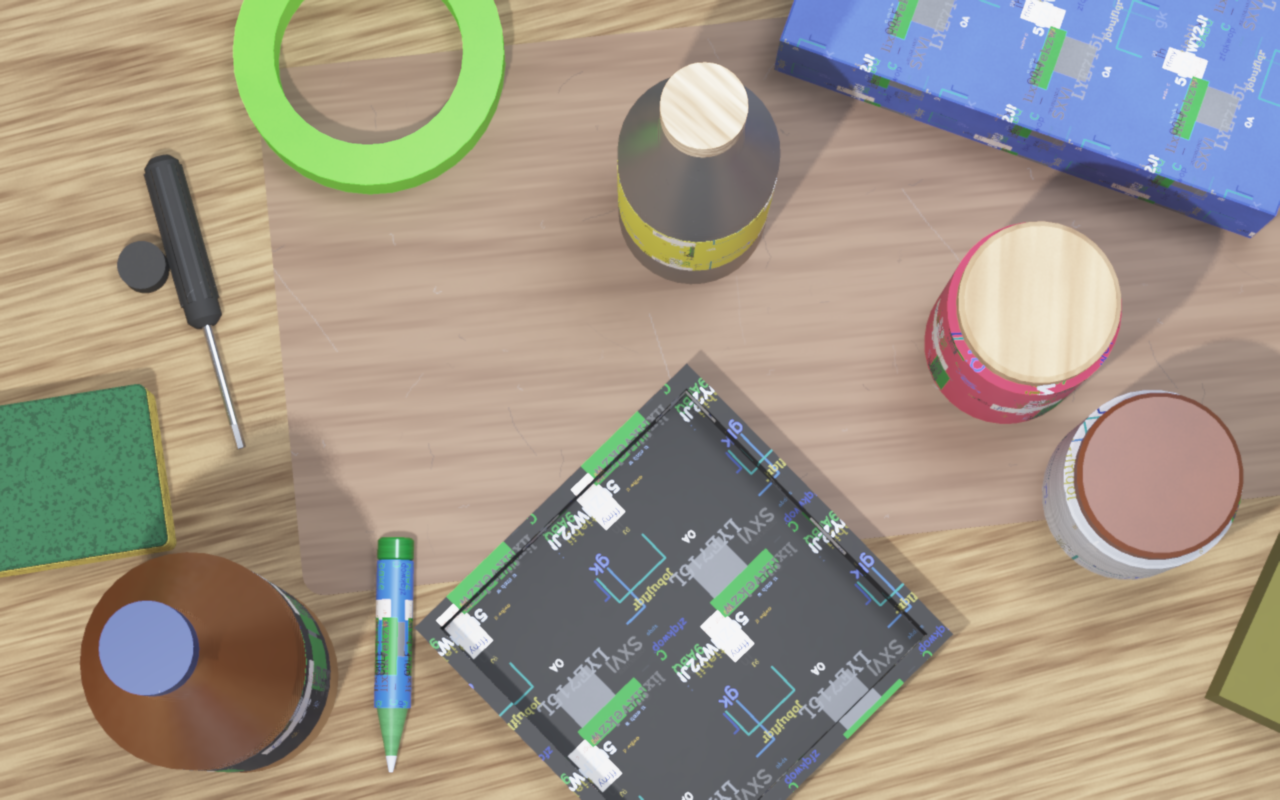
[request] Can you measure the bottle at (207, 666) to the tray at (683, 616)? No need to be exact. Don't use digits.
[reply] one foot
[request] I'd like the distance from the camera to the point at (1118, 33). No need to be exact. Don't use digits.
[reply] five feet
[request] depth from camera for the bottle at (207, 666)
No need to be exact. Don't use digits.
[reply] four feet
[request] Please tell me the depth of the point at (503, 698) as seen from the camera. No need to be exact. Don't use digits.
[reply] five feet
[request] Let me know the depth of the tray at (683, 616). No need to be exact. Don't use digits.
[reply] five feet
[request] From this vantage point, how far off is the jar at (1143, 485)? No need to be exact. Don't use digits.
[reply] five feet
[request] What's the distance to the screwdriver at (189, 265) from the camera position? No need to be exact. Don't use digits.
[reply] five feet
